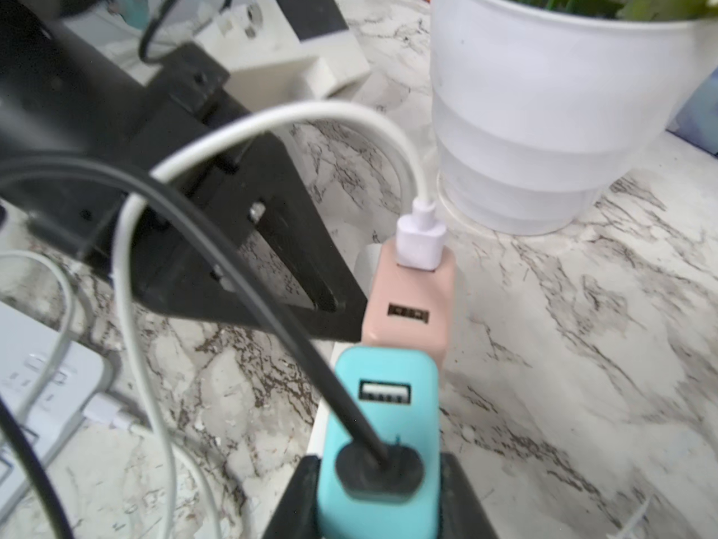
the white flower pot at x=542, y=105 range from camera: 14.3 cm
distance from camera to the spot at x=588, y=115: 14.1 cm
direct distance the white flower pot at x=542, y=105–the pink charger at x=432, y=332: 9.6 cm
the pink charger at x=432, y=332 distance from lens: 11.3 cm
